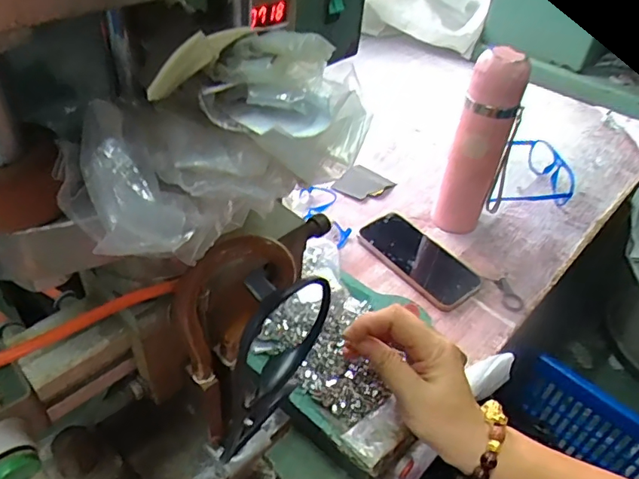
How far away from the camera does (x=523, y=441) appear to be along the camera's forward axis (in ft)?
1.25

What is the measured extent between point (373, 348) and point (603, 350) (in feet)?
4.56

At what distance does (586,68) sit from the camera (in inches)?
42.53

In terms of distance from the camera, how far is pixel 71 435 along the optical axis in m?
0.24

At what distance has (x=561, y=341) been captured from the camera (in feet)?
4.96

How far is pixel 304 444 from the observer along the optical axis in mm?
423

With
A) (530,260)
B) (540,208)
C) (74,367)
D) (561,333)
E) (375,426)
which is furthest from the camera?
(561,333)

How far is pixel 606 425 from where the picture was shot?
3.067ft

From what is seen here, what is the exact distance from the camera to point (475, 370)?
53.7 centimetres

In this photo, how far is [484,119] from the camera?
58.6 centimetres

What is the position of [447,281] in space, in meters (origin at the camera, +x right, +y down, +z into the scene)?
(0.160, 0.052, 0.632)

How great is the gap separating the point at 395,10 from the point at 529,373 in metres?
0.82

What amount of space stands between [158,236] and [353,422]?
32.5 centimetres

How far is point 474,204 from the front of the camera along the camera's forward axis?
0.69 metres

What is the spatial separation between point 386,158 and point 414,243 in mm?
215

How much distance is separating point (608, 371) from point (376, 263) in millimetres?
1201

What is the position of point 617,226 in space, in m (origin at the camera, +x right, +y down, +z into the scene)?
(0.564, -0.025, 0.962)

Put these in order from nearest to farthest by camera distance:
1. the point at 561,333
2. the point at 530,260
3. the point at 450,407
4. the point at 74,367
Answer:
the point at 74,367 < the point at 450,407 < the point at 530,260 < the point at 561,333

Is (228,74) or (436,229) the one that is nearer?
(228,74)

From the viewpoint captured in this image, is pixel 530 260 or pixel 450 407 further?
pixel 530 260

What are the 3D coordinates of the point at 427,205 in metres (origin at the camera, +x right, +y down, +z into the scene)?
(0.159, -0.049, 0.749)

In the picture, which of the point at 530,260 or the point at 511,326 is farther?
the point at 530,260

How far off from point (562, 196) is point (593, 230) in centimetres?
6.4
